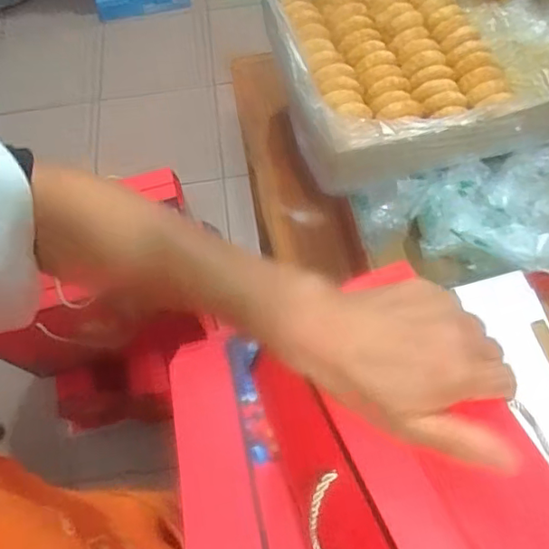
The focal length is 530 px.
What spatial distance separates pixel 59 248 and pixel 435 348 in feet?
0.693

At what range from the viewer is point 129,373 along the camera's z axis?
112.0 cm

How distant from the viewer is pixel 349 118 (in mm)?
639

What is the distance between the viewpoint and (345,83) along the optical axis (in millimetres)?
690

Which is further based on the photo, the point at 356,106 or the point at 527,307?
the point at 356,106

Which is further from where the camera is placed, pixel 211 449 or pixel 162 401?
pixel 162 401

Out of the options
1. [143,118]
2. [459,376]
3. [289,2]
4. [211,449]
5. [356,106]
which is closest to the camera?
[459,376]

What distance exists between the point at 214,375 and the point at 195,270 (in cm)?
33.8

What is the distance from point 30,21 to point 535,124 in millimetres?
2192

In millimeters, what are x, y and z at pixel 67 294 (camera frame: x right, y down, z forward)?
(-351, 31, 926)

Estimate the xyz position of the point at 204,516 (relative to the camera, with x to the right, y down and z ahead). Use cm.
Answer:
(-7.0, 24.4, 57.6)

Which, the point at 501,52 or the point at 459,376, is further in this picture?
the point at 501,52

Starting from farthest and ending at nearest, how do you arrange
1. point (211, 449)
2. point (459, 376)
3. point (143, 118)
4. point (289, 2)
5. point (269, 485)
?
1. point (143, 118)
2. point (289, 2)
3. point (211, 449)
4. point (269, 485)
5. point (459, 376)

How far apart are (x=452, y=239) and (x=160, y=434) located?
950mm

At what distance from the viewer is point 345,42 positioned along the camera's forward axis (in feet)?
2.384

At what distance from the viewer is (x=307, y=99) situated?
24.93 inches

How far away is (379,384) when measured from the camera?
27.5 centimetres

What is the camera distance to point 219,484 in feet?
1.927

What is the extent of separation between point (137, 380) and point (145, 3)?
62.96 inches

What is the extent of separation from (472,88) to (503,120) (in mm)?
74

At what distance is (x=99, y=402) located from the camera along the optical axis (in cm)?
120.4

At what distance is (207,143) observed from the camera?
6.677 ft

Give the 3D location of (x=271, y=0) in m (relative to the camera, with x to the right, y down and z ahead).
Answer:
(-0.004, -0.395, 0.734)
